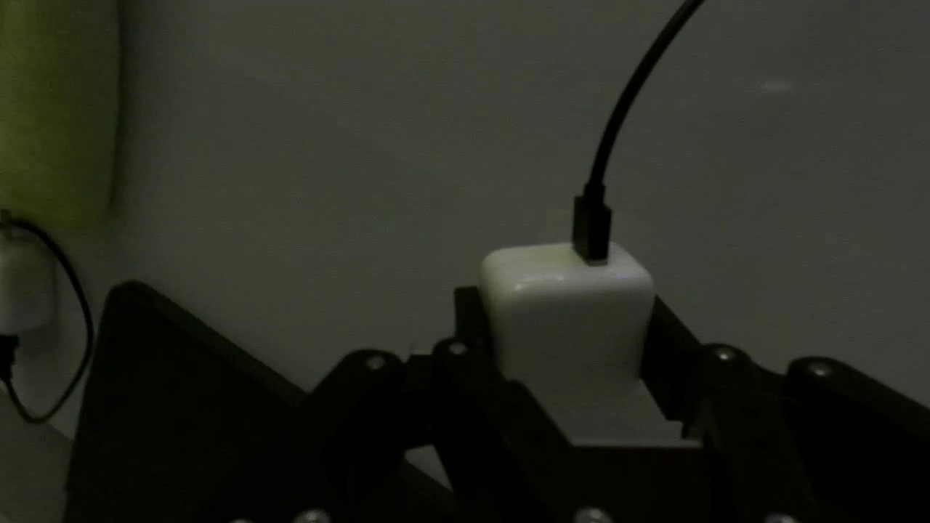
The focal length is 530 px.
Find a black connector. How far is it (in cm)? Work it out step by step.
Position in the image: (592, 213)
Edges: (589, 262), (594, 185)
Span in the image = √((594 − 589)² + (262 − 185)²) = 77 px
Physical span ≈ 2.2 cm
Depth = focal length × physical span ÷ span in the image = 530 × 2.2 ÷ 77 = 15.1 cm
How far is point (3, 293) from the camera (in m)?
0.30
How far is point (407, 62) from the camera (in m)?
0.21
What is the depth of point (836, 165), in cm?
17.0
